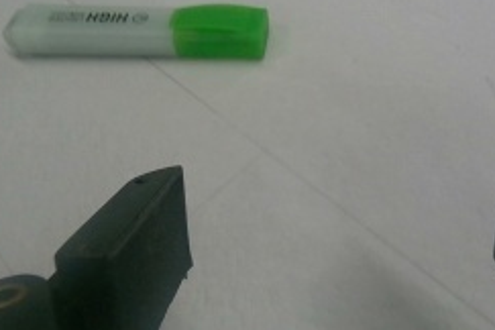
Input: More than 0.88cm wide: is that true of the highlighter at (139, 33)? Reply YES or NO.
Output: YES
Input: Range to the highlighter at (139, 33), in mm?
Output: 194mm
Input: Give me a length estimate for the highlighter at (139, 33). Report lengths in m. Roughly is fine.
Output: 0.12m
